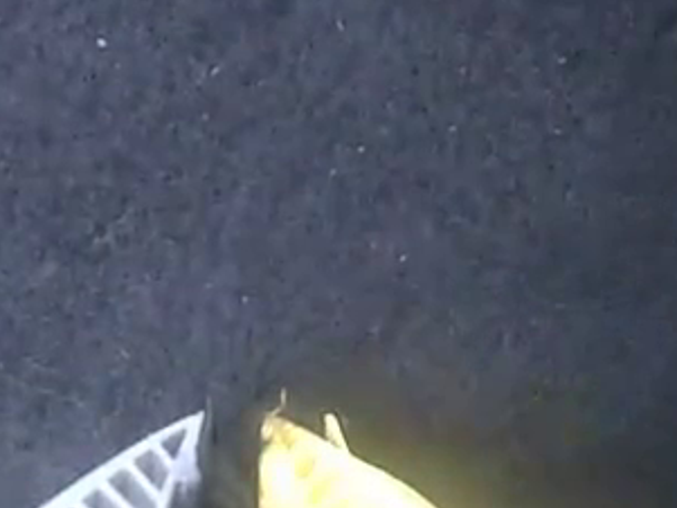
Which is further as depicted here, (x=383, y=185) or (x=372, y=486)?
(x=383, y=185)

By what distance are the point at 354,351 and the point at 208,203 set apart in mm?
29

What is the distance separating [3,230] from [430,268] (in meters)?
0.059

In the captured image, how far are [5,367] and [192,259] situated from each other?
29 mm

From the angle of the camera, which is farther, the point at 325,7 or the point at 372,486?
the point at 325,7

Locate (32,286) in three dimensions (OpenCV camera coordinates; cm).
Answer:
(-4.2, 0.4, 13.9)

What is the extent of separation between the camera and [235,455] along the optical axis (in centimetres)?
13.7

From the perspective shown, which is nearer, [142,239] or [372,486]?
[372,486]

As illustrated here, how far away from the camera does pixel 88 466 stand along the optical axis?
0.137 meters

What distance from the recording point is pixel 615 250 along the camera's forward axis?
149mm

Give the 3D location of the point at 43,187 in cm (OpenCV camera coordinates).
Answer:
(-4.0, -0.9, 14.1)

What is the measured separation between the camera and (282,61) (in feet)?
0.474

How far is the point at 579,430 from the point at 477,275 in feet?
0.087

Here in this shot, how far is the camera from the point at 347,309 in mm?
143

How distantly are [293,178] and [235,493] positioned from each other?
0.144 feet

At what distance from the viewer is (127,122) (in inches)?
5.60

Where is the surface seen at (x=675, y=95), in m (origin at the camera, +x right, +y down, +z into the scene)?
(0.049, -0.023, 0.151)

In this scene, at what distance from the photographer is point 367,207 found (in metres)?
0.145

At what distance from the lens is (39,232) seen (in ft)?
0.459

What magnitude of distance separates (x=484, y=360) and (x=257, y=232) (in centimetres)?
3.7

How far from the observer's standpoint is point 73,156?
0.463 ft
